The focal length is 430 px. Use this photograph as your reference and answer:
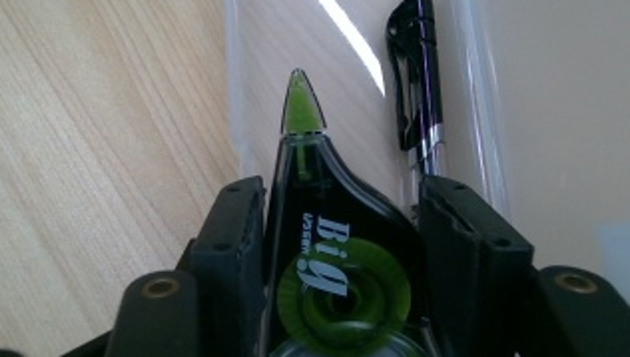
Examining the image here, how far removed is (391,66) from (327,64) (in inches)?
0.85

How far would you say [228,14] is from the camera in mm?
147

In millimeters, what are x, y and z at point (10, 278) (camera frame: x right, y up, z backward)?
(-91, -30, -127)

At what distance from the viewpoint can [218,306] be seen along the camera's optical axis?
0.07 metres

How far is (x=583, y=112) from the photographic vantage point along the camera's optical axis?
0.499 ft

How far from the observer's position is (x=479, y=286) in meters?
0.07

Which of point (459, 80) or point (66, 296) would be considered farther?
point (459, 80)

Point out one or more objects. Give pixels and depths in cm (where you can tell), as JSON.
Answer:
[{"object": "clear plastic case", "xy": [264, 50]}, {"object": "black pen", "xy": [417, 68], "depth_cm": 14.1}]

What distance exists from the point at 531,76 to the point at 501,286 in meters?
0.11

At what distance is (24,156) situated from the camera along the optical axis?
5.23 inches

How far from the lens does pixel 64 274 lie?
5.06 inches

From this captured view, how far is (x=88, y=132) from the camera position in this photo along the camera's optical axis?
13.6 cm

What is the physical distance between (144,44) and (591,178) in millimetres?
157

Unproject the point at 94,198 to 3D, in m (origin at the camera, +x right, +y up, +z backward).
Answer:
(-0.069, -0.006, -0.133)

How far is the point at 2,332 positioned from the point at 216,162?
0.08 metres

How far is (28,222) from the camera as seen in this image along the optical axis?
0.13m

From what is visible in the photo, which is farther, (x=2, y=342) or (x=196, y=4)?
(x=196, y=4)
